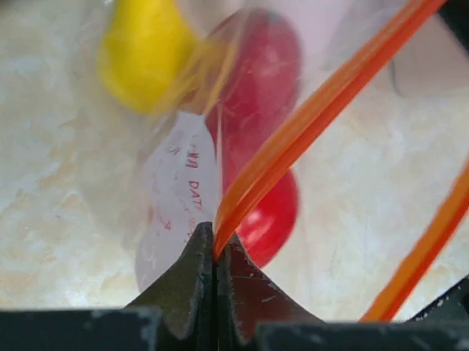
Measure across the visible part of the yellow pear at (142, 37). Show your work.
Actual span: about 6.0 cm
Edges: (110, 21), (186, 59)
Apparent span = sqrt((186 - 110)^2 + (59 - 21)^2) = 85 px
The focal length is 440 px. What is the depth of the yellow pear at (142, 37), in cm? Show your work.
Depth = focal length * actual span / apparent span = 440 * 6.0 / 85 = 31.1 cm
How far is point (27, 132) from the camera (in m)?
0.323
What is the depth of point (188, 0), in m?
0.366
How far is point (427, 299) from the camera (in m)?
0.452
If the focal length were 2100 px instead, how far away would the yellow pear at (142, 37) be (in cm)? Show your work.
Depth = focal length * actual span / apparent span = 2100 * 6.0 / 85 = 148.2 cm
